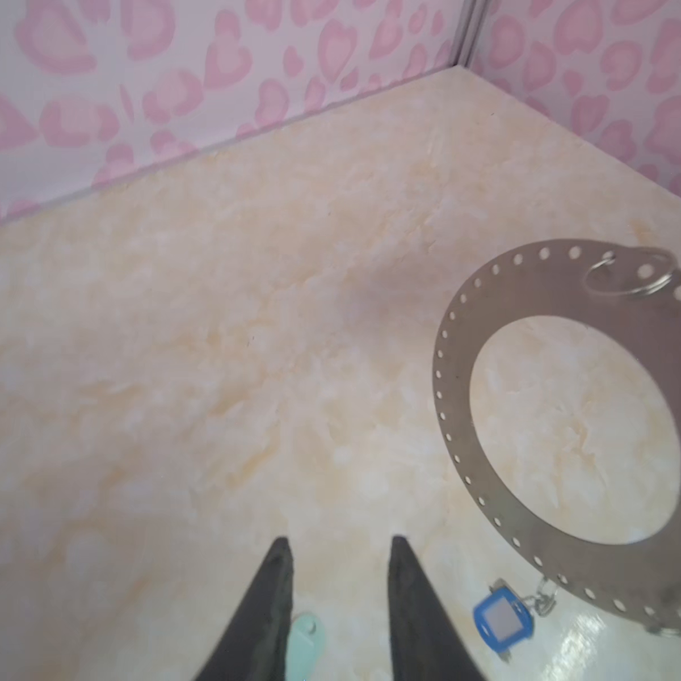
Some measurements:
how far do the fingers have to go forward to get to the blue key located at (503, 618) 9 cm
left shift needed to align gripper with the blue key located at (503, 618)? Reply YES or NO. NO
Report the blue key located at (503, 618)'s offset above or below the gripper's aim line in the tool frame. down 18 cm
